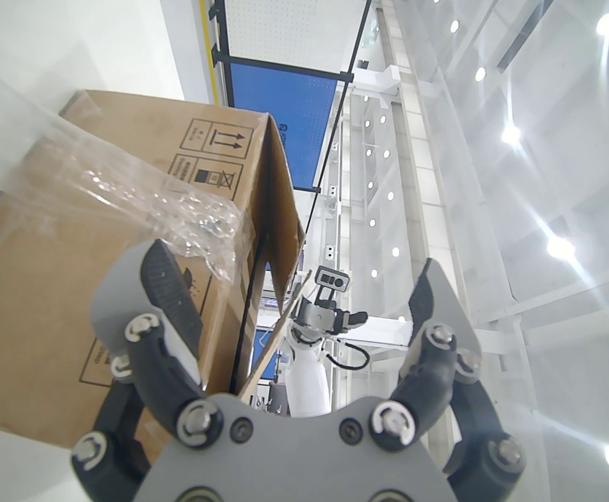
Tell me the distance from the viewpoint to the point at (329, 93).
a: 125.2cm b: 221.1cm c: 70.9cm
b

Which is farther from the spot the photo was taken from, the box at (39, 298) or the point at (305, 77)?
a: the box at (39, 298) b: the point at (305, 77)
b

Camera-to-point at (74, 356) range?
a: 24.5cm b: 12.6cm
b

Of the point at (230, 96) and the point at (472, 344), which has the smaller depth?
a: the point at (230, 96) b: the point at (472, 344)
b

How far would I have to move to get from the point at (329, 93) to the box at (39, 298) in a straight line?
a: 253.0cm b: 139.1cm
a

